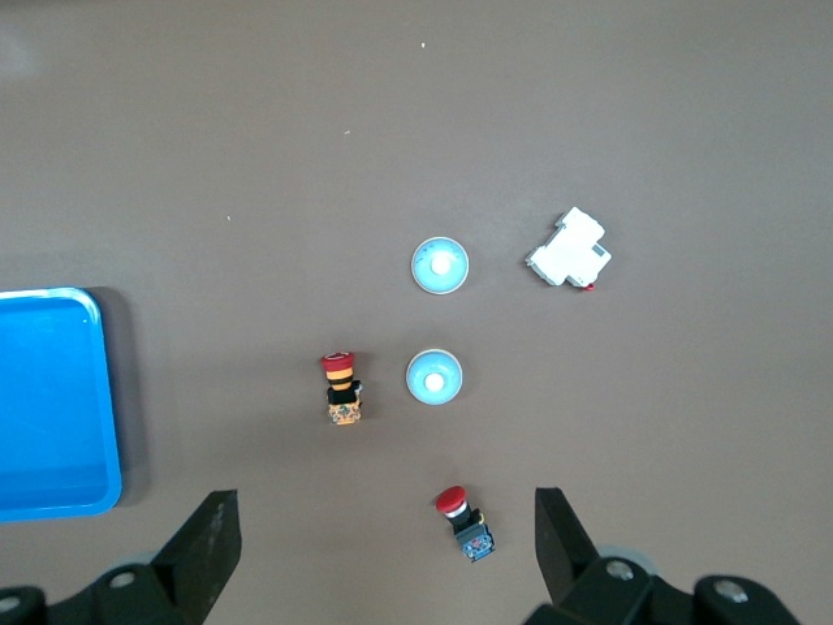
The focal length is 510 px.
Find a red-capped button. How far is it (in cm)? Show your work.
Pixel: (452, 498)
Opposite edges: (438, 510), (464, 490)
Span in pixels = sqrt((464 - 438)^2 + (510 - 490)^2) = 33 px
Physical span ≈ 3.8 cm
Distance from the camera = focal length * physical span / span in pixels = 510 * 3.8 / 33 = 58.7 cm
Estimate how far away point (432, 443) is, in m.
0.59
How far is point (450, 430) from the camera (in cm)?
59.0
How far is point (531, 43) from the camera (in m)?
0.56
